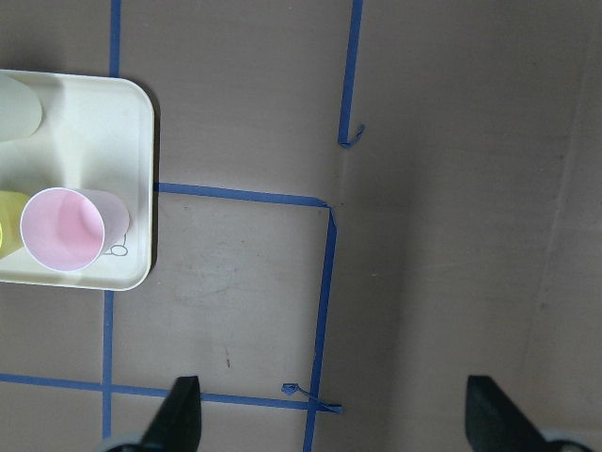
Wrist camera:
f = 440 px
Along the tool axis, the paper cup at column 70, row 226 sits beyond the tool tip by 0.29 meters.
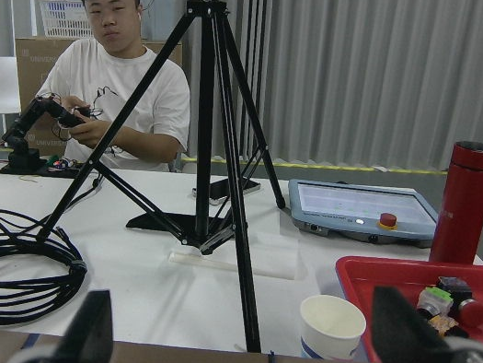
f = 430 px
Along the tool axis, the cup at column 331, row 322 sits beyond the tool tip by 0.30 meters.
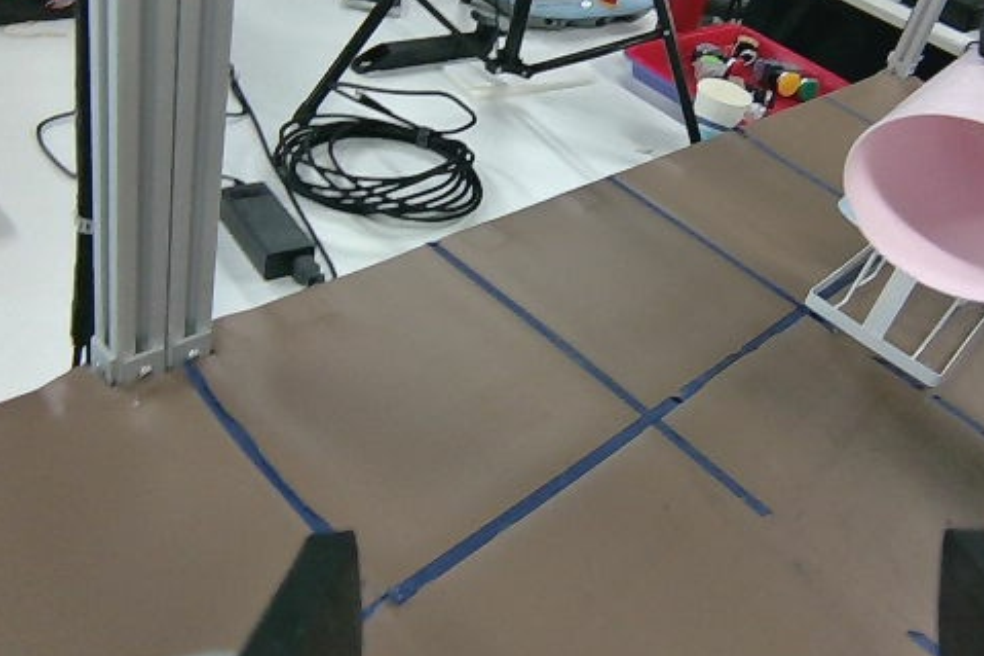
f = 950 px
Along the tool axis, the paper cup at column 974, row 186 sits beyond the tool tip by 0.24 meters.
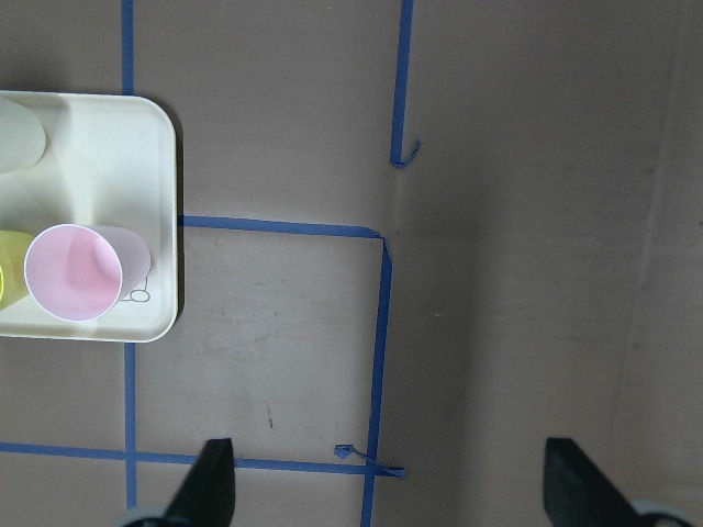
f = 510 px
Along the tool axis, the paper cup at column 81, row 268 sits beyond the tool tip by 0.30 meters.
